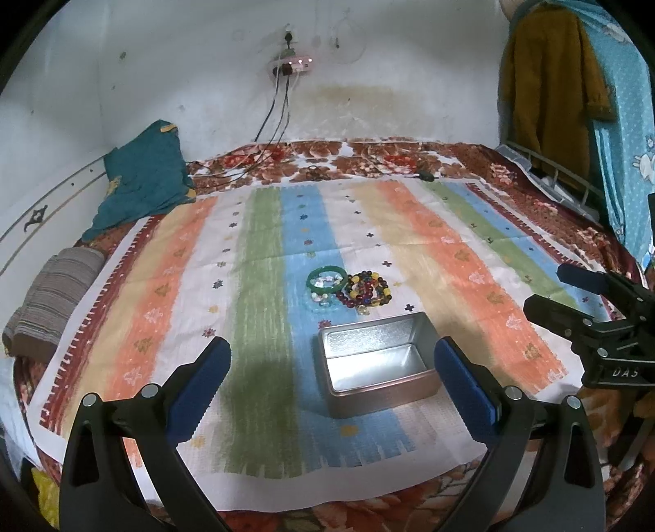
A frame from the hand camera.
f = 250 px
Prompt: please estimate depth for pixel (342, 55)
Response: About 0.782 m.

Prompt: please estimate depth for pixel (310, 198)
Response: About 0.727 m.

Prompt: please estimate depth for pixel (546, 290)
Response: About 0.413 m.

Prompt: please estimate depth for pixel (152, 374)
Response: About 0.280 m.

Prompt: please estimate depth for pixel (511, 394)
Response: About 0.061 m.

Prompt: please estimate depth for pixel (508, 381)
Response: About 0.274 m.

Prompt: How far from the camera would you say pixel (451, 160) is?
Response: About 0.979 m.

